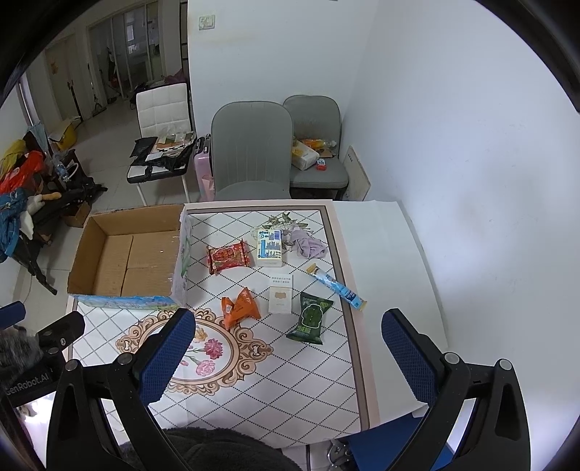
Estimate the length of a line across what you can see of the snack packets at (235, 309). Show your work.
Actual size ≈ 8.0 cm
Edges: (223, 314), (256, 301)
Size in pixels = √((256 − 223)² + (314 − 301)²) = 35 px
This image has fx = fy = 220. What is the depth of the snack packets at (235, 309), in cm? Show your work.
Depth = focal length × actual size ÷ size in pixels = 220 × 8.0 ÷ 35 = 50.3 cm
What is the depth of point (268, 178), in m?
1.133
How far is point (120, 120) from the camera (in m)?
2.342
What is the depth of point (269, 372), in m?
0.448
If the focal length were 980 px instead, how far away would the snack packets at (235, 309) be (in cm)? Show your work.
Depth = focal length × actual size ÷ size in pixels = 980 × 8.0 ÷ 35 = 224.0 cm
